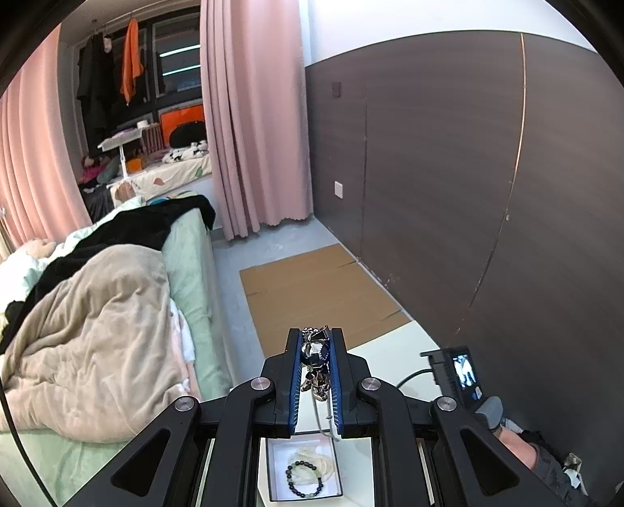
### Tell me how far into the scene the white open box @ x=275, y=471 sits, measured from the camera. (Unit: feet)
0.9 feet.

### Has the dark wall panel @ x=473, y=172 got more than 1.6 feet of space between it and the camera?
Yep.

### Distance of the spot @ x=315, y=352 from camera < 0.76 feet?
Yep.

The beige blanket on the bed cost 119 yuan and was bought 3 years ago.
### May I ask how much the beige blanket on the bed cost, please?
The beige blanket cost 119 yuan.

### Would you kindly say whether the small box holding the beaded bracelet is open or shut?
It is open.

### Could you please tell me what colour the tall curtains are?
The curtains are pink.

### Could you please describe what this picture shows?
A two-fingered gripper holds a shiny, silvery piece of jewellery above a small box on a white surface, in a room with a bed, curtains and a dark wall.

